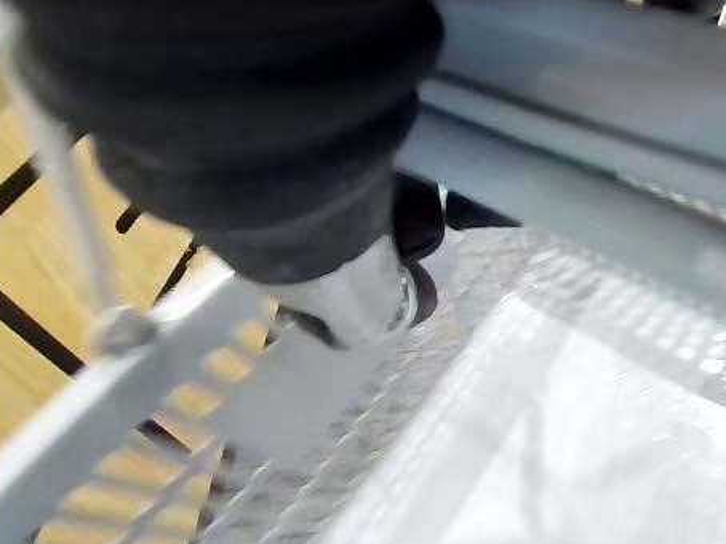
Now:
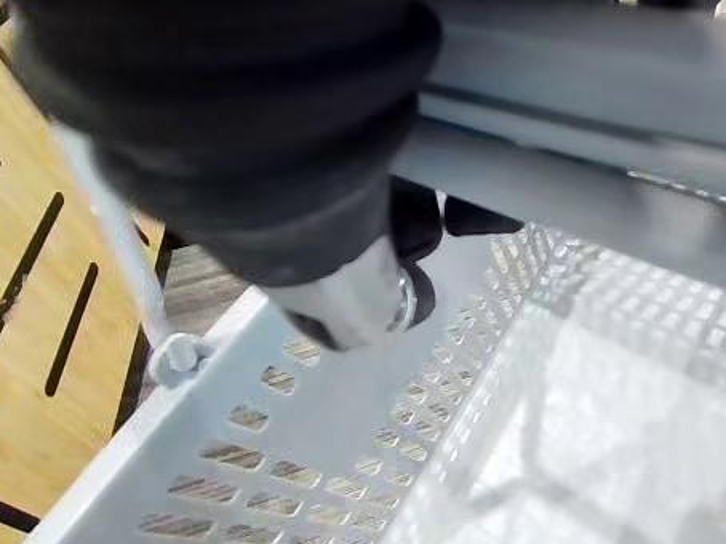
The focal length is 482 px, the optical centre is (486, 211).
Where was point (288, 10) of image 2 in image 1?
on the gripper
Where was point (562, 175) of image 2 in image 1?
moved
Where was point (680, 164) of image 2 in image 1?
moved
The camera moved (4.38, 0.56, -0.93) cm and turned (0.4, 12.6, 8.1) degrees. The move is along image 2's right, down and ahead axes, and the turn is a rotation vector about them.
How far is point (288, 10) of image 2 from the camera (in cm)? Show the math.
Same point in image 1: it moves with the camera, so can't triangulate
Depth by eye ≈ 4.6 cm
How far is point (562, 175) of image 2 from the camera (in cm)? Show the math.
Same point in image 1: it moved, so can't triangulate
Depth by eye ≈ 6.9 cm
